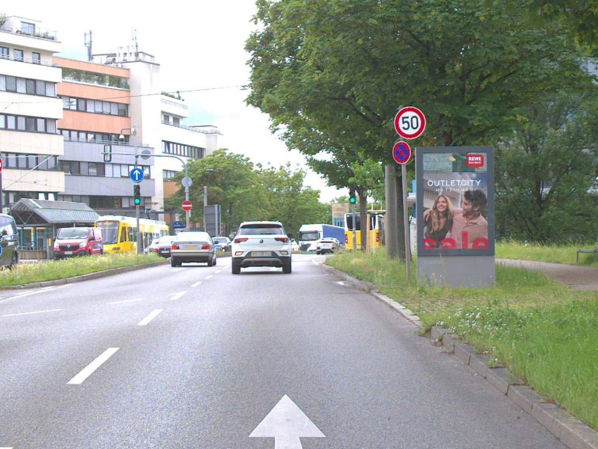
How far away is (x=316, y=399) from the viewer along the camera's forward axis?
10.5 meters

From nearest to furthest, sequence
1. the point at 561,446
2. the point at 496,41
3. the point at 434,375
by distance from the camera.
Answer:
1. the point at 561,446
2. the point at 434,375
3. the point at 496,41

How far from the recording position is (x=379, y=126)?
36418 millimetres

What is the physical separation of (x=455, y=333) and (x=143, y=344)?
3.50 m

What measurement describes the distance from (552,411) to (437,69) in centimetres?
1806

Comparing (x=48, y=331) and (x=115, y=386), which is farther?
(x=48, y=331)

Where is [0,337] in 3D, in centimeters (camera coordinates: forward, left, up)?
(1600, 355, -133)

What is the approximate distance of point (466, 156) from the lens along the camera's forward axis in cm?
2420

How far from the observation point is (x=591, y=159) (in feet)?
235

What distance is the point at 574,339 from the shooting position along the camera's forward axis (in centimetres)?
1247

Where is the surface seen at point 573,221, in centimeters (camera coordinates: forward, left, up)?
(7075, -1433, 18)

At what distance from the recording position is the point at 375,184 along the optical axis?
51.8m

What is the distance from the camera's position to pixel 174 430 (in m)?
9.09

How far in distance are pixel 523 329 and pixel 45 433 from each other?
598 cm

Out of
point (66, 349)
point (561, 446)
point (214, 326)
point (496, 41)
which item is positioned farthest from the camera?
point (496, 41)

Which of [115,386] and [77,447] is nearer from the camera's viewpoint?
[77,447]

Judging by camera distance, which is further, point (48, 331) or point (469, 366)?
point (48, 331)

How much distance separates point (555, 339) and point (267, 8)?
76.4 feet

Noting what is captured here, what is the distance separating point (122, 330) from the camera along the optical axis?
16610 millimetres

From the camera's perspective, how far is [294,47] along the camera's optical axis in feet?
112

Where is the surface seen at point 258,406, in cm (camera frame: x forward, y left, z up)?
(1008, 30, -135)

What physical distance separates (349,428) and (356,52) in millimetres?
19015

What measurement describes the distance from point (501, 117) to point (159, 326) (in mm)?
10903
